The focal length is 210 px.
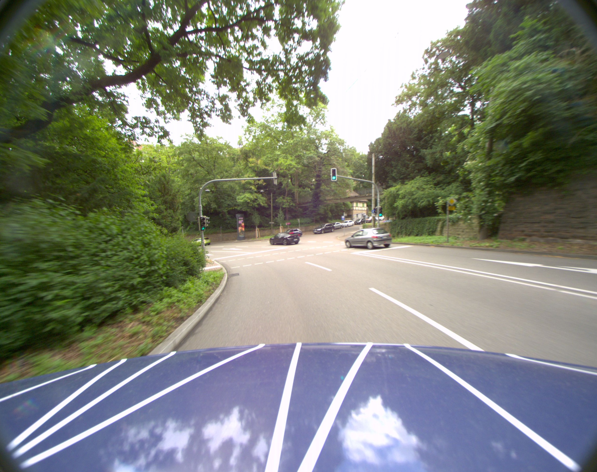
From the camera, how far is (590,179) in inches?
317

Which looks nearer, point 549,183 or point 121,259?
point 121,259

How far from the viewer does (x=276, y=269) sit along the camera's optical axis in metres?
10.8

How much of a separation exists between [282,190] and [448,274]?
134ft

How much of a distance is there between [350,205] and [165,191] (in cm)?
4432

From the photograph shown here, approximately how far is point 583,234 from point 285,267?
12317 mm

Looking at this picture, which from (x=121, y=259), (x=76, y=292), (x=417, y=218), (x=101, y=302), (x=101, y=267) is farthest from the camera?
(x=417, y=218)

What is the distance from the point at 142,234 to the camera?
16.9 feet

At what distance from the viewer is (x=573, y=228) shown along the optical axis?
331 inches

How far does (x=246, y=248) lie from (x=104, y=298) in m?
23.9

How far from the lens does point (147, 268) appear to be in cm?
439

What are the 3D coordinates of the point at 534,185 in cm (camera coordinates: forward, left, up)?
(971, -1084, 244)

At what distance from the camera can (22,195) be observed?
6411 millimetres

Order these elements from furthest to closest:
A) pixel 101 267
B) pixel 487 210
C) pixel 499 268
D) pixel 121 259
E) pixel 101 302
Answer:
pixel 487 210 → pixel 499 268 → pixel 121 259 → pixel 101 267 → pixel 101 302

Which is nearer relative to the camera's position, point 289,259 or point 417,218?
point 289,259

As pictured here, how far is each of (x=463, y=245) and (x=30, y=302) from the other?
15.3m

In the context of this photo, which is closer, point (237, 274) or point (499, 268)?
point (499, 268)

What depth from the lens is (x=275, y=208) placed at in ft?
153

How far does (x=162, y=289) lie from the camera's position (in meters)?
5.47

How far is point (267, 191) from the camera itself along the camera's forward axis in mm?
45484

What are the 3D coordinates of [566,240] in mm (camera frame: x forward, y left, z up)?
(8610, -10950, -97)

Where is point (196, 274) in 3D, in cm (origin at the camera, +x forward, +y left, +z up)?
(737, 362, -126)

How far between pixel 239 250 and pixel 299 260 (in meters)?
13.4
